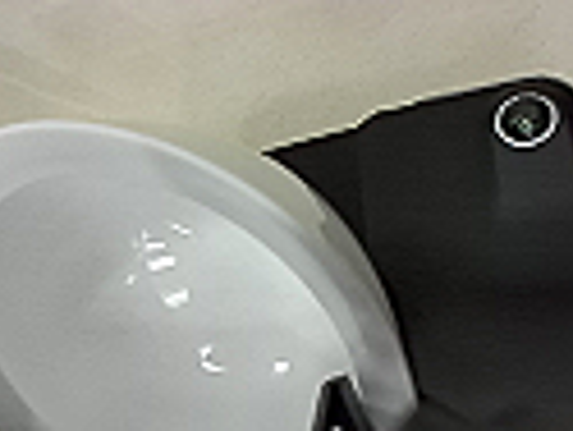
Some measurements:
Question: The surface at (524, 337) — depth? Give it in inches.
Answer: 14.0 inches

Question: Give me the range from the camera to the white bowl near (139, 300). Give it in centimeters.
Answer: 18.1 centimeters

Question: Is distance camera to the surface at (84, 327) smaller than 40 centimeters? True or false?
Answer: true

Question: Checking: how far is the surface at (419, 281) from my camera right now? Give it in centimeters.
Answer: 40.9 centimeters

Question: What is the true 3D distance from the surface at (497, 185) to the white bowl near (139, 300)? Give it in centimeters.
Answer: 35.2 centimeters

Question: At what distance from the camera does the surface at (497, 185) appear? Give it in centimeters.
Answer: 39.7 centimeters

